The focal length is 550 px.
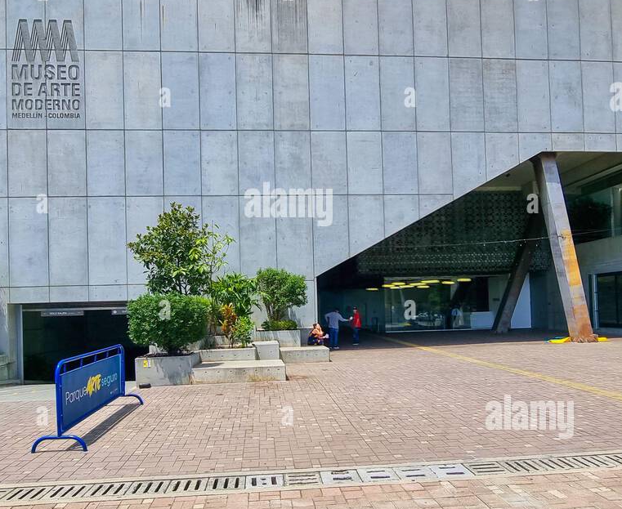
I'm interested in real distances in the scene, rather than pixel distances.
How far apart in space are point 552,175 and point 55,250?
62.6ft

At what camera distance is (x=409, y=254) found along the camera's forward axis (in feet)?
92.9

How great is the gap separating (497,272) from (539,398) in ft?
69.5

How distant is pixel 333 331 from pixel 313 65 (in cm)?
1025

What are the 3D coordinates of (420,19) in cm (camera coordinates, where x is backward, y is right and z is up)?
(-2132, 419, 905)

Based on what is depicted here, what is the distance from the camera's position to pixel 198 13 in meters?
20.1

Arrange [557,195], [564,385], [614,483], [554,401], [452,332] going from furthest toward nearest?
[452,332] → [557,195] → [564,385] → [554,401] → [614,483]

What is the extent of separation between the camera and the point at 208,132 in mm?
20101

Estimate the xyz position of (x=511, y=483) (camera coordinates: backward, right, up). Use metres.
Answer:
(-5.37, 1.88, -2.16)

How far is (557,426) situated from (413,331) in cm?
2422

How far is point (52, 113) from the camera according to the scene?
19.4 metres

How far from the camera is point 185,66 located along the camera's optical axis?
2002cm

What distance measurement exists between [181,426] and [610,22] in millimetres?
22819

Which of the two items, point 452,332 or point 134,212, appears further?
point 452,332

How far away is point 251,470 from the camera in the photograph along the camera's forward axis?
5.99 metres

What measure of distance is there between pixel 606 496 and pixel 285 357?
12.2 m

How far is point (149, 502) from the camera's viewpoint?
5050mm

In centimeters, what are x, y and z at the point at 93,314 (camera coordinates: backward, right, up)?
(-3205, -1274, -353)

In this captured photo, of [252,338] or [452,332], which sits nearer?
[252,338]

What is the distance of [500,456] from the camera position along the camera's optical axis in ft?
20.7

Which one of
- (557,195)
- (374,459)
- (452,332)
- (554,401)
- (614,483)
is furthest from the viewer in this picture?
(452,332)

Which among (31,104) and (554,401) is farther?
(31,104)

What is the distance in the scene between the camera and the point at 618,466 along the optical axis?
5849mm
